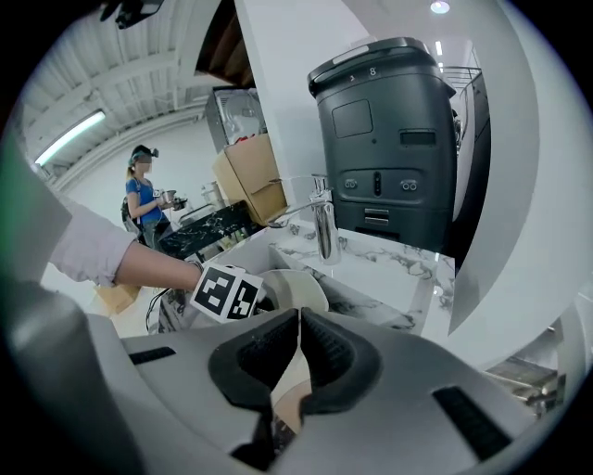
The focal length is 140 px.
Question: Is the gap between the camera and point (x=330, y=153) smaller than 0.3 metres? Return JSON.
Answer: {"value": false}

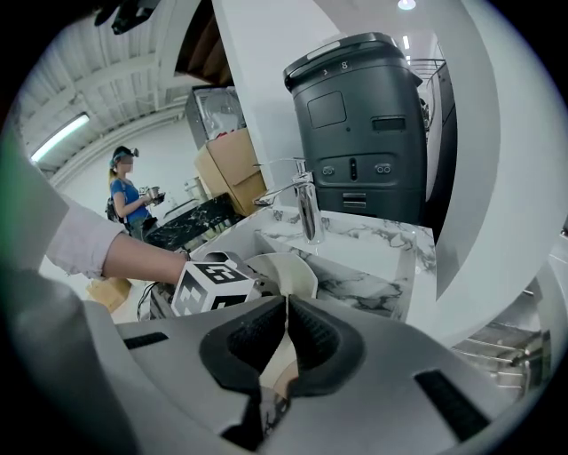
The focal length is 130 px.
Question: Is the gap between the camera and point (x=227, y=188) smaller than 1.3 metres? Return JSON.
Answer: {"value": true}

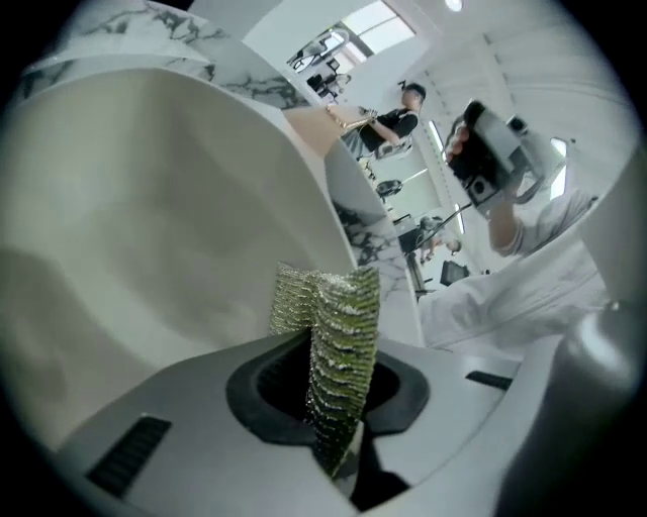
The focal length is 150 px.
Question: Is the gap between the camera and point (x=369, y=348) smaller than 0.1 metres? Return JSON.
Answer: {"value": true}

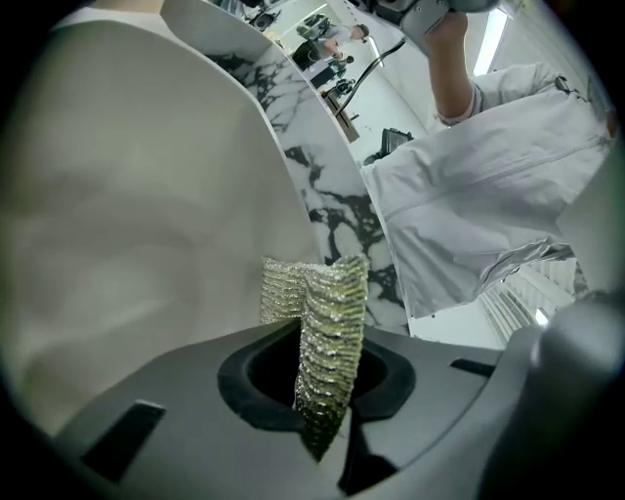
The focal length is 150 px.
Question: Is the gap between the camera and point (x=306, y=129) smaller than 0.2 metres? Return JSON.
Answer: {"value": true}

